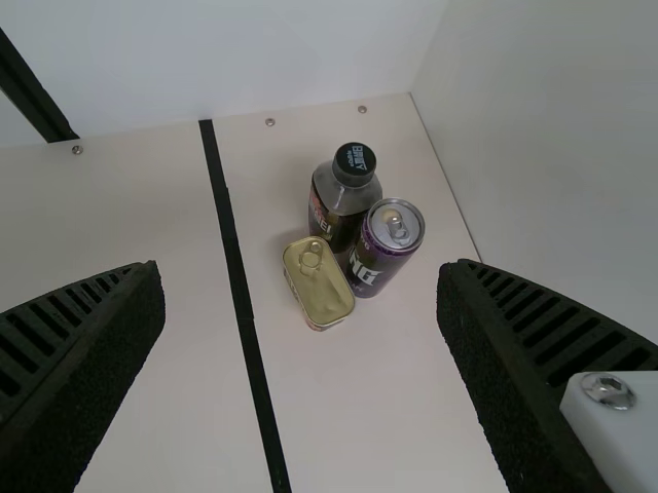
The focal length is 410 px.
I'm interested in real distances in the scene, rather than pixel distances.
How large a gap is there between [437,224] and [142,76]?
16.21 inches

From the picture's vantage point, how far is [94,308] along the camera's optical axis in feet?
0.275

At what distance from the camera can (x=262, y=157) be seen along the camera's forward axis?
0.554 m

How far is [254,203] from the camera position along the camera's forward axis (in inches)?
20.69

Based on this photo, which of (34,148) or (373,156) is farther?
(34,148)

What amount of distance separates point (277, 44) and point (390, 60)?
16.6 centimetres

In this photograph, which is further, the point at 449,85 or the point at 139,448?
the point at 449,85

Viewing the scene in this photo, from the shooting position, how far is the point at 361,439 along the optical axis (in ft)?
1.420

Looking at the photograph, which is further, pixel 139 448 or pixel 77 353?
pixel 139 448

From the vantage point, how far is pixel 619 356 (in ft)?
0.234

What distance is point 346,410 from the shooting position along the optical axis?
1.452 feet

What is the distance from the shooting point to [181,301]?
0.466 metres

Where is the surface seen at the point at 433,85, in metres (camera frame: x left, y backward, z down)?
(-0.145, -0.563, -0.224)

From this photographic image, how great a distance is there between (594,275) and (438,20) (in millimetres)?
364

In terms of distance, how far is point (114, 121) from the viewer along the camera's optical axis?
0.523 meters

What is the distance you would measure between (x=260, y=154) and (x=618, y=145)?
40.4cm

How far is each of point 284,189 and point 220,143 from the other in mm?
112

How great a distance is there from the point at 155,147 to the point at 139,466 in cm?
38.3

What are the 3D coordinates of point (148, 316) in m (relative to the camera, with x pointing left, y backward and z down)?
(0.045, -0.100, 0.018)

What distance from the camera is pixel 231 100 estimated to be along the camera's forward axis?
547mm

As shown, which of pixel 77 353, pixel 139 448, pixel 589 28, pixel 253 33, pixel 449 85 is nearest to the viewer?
pixel 77 353

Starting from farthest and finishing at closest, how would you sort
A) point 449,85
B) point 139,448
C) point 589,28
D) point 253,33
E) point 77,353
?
1. point 449,85
2. point 253,33
3. point 139,448
4. point 589,28
5. point 77,353

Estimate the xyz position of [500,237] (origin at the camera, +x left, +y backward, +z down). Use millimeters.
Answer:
(-210, -496, -10)
